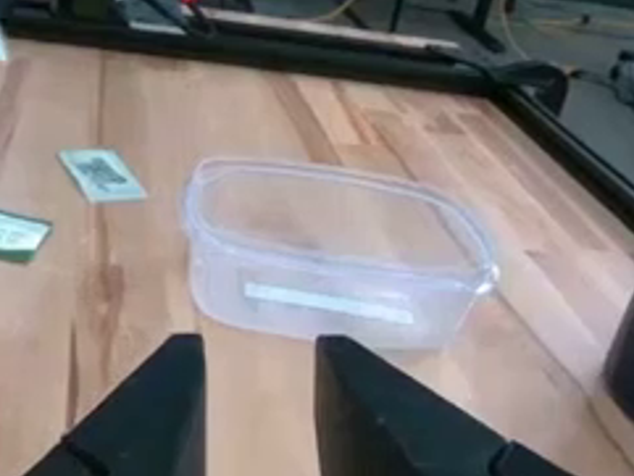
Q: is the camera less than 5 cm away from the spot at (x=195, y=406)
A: no
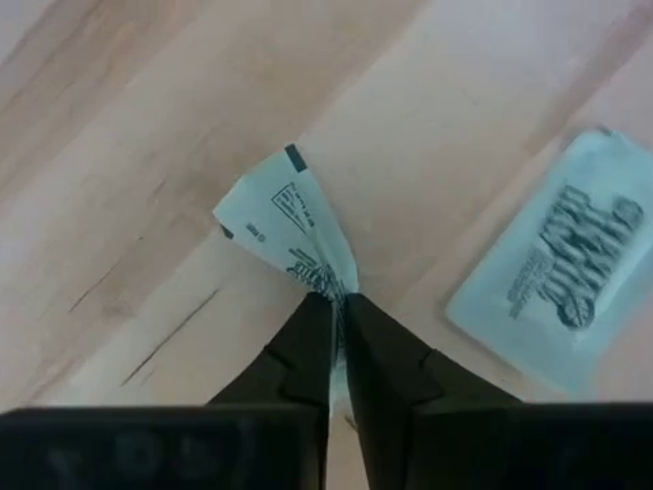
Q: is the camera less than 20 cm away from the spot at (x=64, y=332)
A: yes
